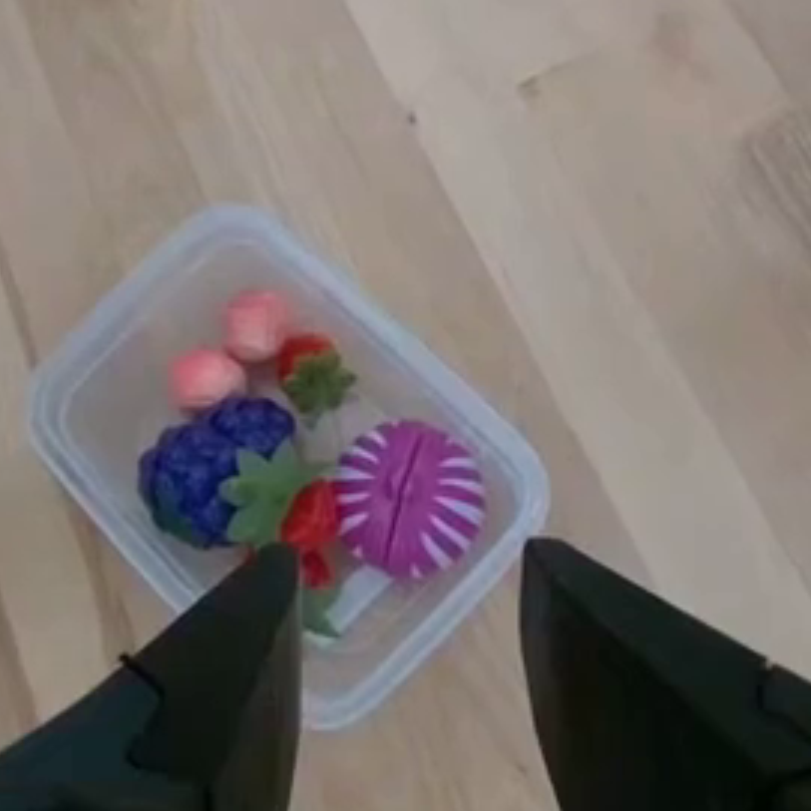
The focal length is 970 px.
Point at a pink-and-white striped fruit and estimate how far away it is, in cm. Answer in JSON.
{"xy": [408, 468], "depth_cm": 32.9}
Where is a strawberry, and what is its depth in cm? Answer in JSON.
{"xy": [315, 378], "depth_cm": 37.5}
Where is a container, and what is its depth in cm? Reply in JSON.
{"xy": [103, 411], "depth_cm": 40.5}
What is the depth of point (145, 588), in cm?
38.2
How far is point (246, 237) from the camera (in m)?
0.362
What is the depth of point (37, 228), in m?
0.436
